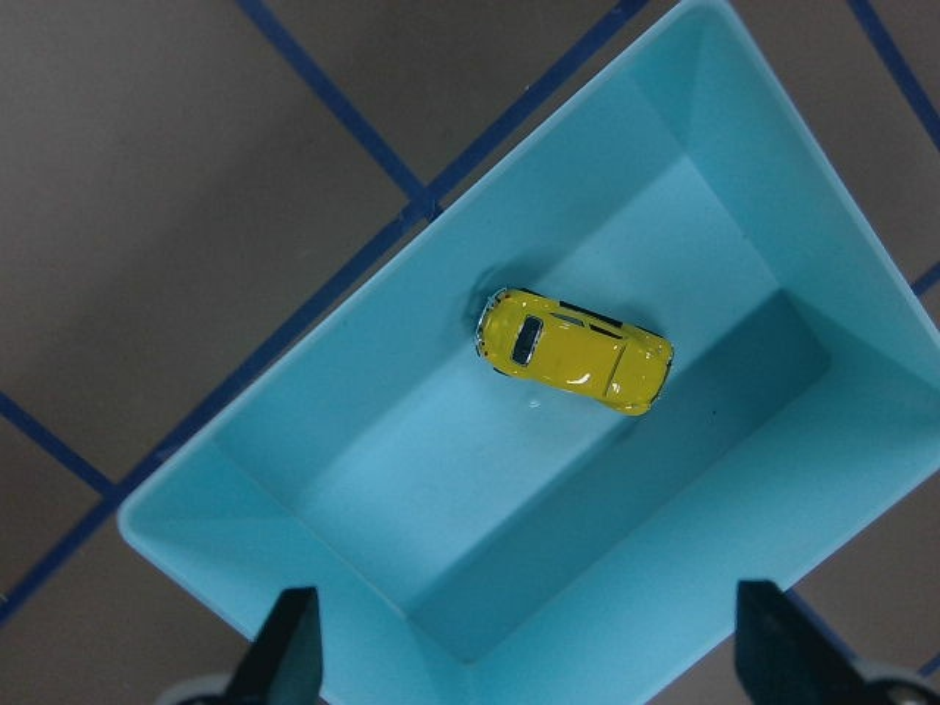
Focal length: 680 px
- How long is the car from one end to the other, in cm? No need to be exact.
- 10 cm.
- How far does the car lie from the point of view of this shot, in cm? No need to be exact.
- 35 cm.
